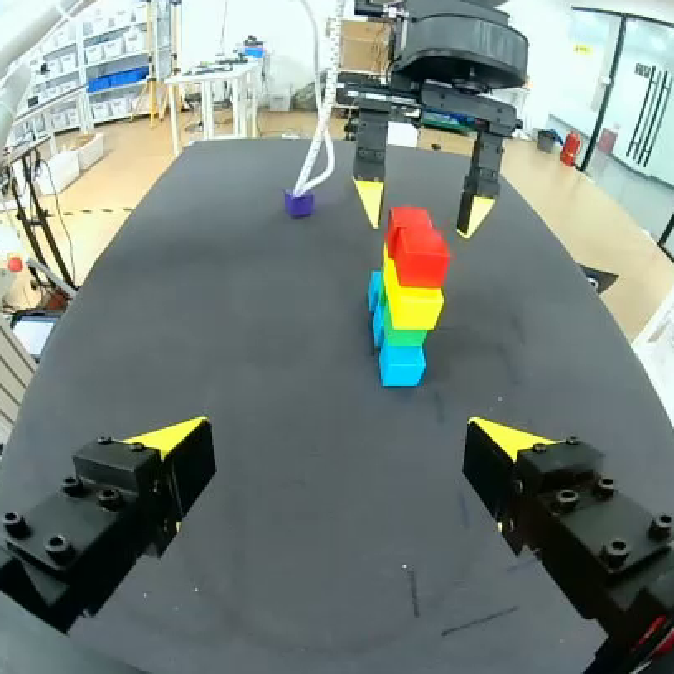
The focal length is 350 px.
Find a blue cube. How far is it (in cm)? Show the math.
Position in the image: (401, 363)
Endpoints: (380, 365), (424, 365)
Size in pixels = 424 - 380 = 44 px
True size ≈ 3.5 cm
Distance from the camera = focal length * true size / size in pixels = 350 * 3.5 / 44 = 27.8 cm
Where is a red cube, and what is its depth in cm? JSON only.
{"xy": [424, 259], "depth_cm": 22.6}
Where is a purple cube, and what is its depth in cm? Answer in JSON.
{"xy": [298, 206], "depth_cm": 45.0}
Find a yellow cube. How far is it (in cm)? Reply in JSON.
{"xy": [413, 305], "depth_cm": 23.8}
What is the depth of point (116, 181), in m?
2.085
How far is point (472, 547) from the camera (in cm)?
18.8
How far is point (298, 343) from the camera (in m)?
0.307
